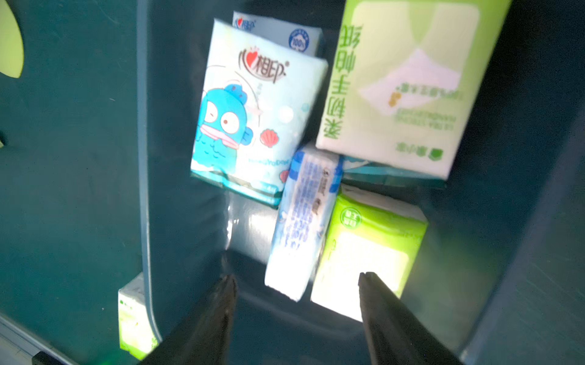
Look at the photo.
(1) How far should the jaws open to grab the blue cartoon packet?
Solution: 5.2 centimeters.
